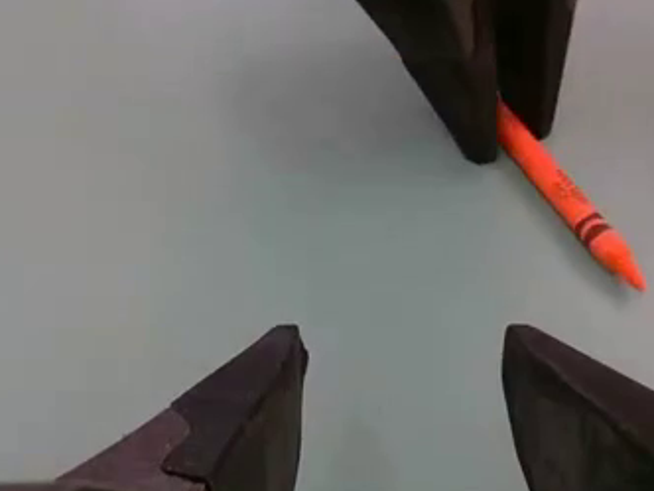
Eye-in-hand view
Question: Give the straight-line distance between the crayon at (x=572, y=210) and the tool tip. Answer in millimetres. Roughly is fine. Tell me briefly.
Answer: I estimate 98 millimetres.

